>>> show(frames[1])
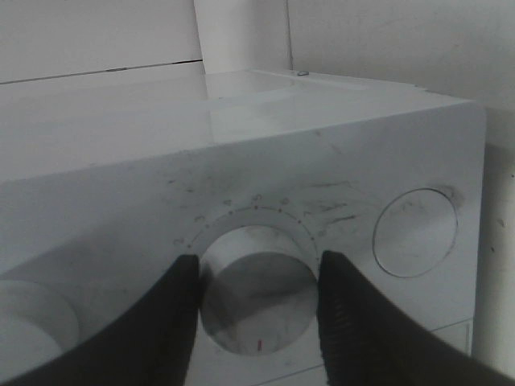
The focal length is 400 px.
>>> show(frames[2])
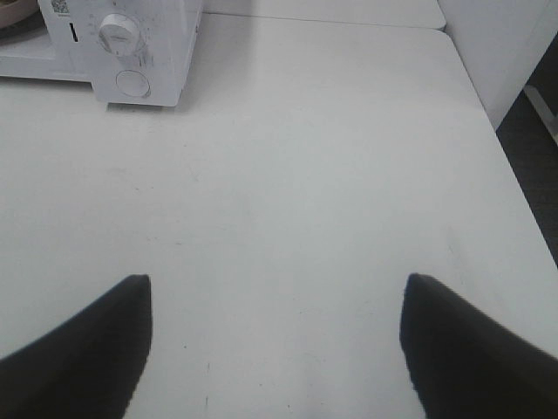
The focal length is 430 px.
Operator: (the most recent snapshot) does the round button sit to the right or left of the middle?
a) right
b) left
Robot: b)
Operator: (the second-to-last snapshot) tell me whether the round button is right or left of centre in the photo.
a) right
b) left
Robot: a)
